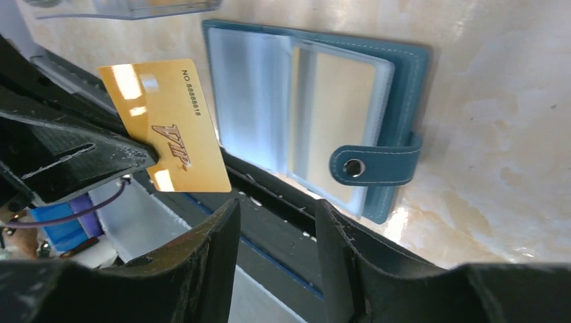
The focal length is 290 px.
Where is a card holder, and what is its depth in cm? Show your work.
Pixel: (292, 74)
Endpoints: (299, 182), (318, 33)
Size in pixels = sqrt((318 - 299)^2 + (182 - 33)^2) = 150 px
True size ≈ 9.8 cm
Distance from the camera = focal length * true size / size in pixels = 290 * 9.8 / 150 = 18.9 cm
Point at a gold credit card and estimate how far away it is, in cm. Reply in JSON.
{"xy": [153, 89], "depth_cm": 15.2}
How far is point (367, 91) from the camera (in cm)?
14.5
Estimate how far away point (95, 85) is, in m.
0.436
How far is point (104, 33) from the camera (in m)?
0.330
